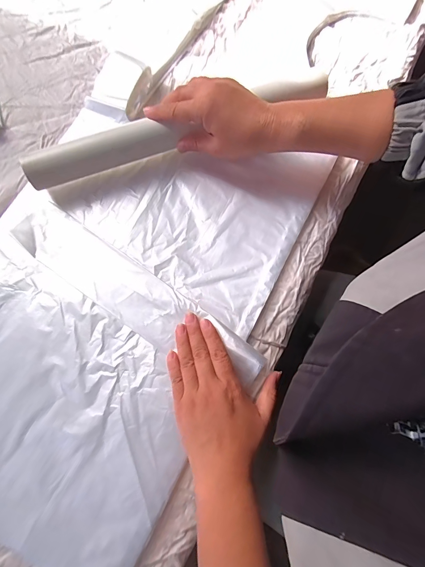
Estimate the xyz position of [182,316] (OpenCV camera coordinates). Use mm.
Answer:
(-32, 36, 331)

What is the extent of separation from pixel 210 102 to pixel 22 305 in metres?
0.288

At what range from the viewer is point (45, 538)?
27.4 centimetres

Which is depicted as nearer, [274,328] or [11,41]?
[274,328]

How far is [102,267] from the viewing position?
0.344m

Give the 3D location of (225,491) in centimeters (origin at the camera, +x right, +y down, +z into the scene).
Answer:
(1.0, 16.9, 24.9)

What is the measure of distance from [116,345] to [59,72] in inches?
14.75

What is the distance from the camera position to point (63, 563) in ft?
0.894

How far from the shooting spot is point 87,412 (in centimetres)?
30.6

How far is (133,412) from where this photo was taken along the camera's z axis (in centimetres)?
30.6

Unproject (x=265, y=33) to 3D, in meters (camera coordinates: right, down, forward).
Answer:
(0.078, -0.366, 0.447)

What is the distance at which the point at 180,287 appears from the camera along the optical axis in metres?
0.341

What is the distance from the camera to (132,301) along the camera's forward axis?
33.5 centimetres

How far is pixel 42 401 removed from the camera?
1.011 ft

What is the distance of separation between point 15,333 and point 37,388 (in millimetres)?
62

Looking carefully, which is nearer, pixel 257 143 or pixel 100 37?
pixel 257 143

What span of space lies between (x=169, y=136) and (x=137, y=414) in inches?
11.85

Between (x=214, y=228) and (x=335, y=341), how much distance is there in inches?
7.45

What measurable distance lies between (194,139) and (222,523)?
1.193 ft

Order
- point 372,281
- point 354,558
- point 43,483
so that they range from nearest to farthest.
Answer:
point 354,558 → point 372,281 → point 43,483

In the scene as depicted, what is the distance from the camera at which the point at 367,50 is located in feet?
1.397

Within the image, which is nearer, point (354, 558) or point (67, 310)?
point (354, 558)

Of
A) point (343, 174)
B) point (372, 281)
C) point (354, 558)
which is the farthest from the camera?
point (343, 174)
